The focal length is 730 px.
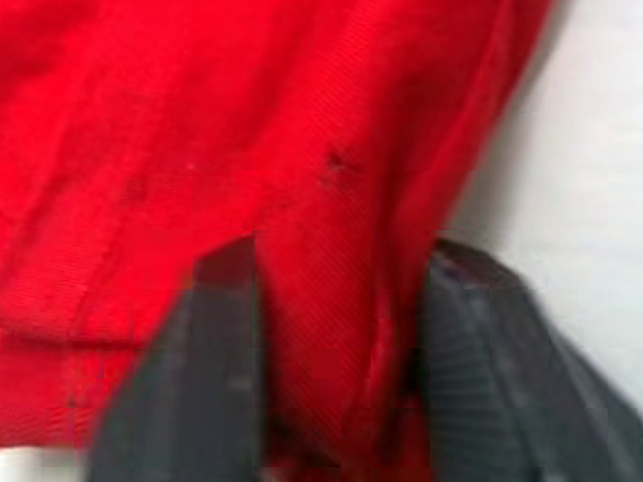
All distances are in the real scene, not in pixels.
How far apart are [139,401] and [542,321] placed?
3.9 cm

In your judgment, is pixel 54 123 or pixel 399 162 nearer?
pixel 399 162

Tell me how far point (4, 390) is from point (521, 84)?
0.09 meters

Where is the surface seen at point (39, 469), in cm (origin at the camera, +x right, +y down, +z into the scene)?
(-4.7, 3.9, 12.1)

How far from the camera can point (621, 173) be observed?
0.321 ft

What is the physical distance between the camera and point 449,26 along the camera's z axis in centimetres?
8.9

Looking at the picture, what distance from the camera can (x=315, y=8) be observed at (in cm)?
10.9

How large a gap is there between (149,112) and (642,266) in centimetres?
7.4

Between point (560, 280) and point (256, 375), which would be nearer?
point (256, 375)

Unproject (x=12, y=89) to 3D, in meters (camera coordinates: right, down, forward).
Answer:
(-0.060, -0.029, 0.135)

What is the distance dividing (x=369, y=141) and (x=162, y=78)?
0.152ft

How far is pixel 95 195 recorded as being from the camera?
0.12 meters

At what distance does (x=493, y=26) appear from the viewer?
0.09 metres

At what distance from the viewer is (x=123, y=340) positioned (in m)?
0.10

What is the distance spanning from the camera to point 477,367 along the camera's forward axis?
70 millimetres

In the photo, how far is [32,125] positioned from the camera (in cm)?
13.1

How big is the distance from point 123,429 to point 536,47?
73mm

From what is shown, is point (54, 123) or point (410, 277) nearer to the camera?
point (410, 277)

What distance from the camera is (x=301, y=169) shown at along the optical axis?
86 millimetres

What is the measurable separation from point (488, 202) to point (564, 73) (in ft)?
0.07

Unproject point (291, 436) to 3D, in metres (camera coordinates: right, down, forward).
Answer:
(-0.003, 0.021, 0.080)
